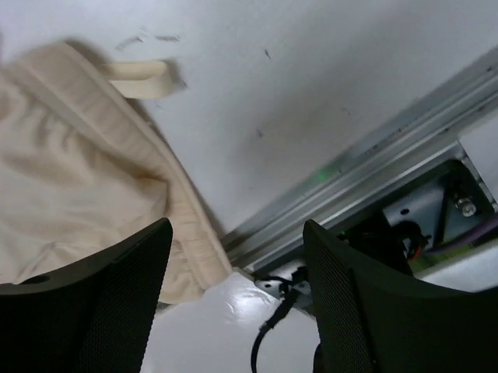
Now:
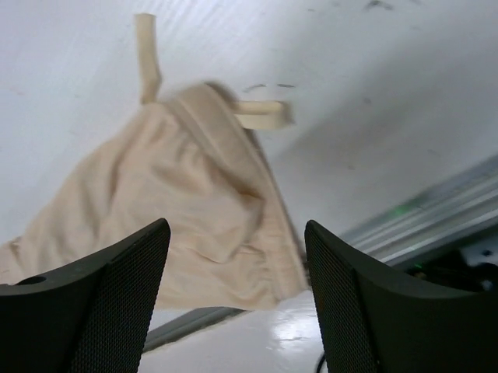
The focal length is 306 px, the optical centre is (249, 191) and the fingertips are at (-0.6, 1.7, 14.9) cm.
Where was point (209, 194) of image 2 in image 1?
[93, 182]
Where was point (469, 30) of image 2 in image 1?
out of view
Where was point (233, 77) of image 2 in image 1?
[99, 30]
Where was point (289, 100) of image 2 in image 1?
[174, 57]
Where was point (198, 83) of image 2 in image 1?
[52, 41]
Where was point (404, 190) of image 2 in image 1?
[322, 154]
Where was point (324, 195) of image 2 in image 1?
[235, 169]
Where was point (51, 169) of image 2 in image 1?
out of view
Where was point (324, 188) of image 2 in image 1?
[234, 161]
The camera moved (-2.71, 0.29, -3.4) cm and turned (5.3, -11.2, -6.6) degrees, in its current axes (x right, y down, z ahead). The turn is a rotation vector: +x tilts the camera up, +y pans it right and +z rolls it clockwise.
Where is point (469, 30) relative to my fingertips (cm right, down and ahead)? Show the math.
Same point in image 1: out of view, so can't triangulate
Estimated depth ≈ 16.7 cm
Right of the camera ≈ 12.2 cm
Down from the camera ≈ -8.9 cm
From the fingertips = (right, down, depth) - fingertips = (12.2, -8.9, 16.7) - (-0.6, 1.7, 14.9) = (12.8, -10.6, 1.8) cm
Between the fingers? no
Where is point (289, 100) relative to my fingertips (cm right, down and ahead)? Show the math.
Same point in image 1: (174, 57)
Lens distortion: small
Corrected for the turn = (174, 57) rotated by (-5.3, 11.2, 6.6) degrees = (250, 88)
Disparity in x = 250 - 289 = -39 px
Pixels from centre = 250 - 249 = 1 px
Depth = (focal length * move right - pixels from centre * move ahead) / disparity = (306 * (-2.71) - 1 * (-3.4)) / (-39) = (-829.26 - (-3.4)) / (-39) = -825.86 / (-39) = 21.2 cm
Right of the camera = (x - centre x) * depth / focal length = (289 - 249) * 21.2 / 306 = 2.8 cm
Down from the camera = (y - centre y) * depth / focal length = (100 - 191) * 21.2 / 306 = -6.3 cm
From the fingertips = (right, down, depth) - fingertips = (2.8, -6.3, 21.2) - (-0.6, 1.7, 14.9) = (3.4, -8.0, 6.3) cm
Between the fingers? no
